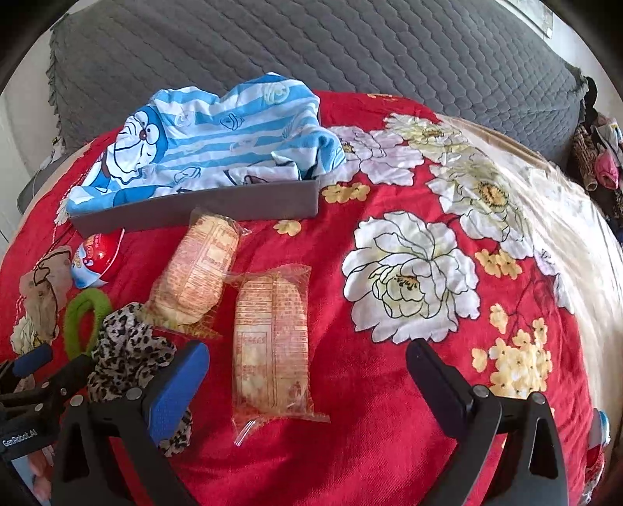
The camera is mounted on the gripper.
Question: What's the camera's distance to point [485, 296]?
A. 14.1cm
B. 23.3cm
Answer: A

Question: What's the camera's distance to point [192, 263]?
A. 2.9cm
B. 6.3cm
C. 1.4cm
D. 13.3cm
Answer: D

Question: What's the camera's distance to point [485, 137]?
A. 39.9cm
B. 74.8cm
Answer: A

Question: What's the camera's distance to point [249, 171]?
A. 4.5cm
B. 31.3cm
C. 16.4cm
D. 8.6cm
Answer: C

